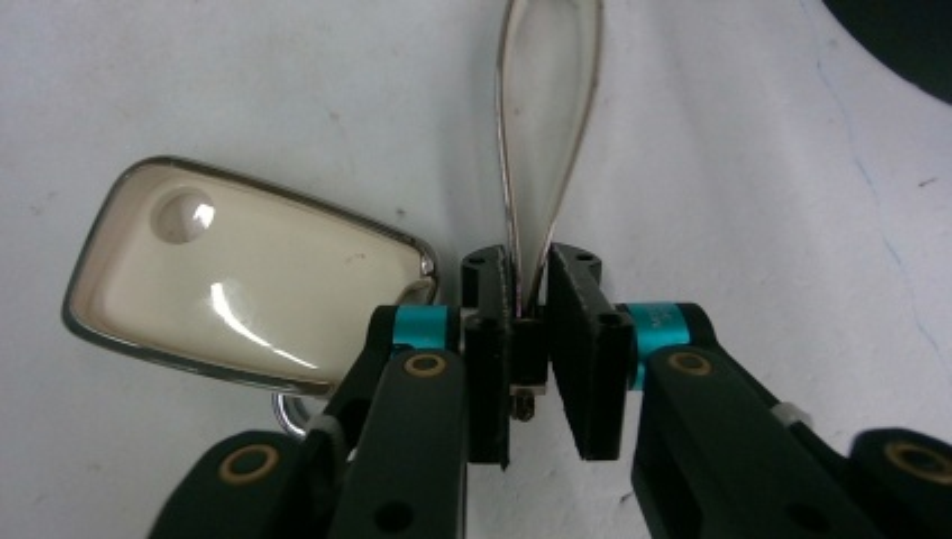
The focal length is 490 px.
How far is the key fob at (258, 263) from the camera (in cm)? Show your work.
Physical span ~ 4.3 cm
Endpoints: (224, 379), (281, 190)
Span in pixels = sqrt((281 - 224)**2 + (379 - 190)**2) = 197 px
Distance from the camera = focal length * physical span / span in pixels = 490 * 4.3 / 197 = 10.7 cm
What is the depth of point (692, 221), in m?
0.111
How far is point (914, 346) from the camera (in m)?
0.111
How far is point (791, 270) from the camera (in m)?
0.111
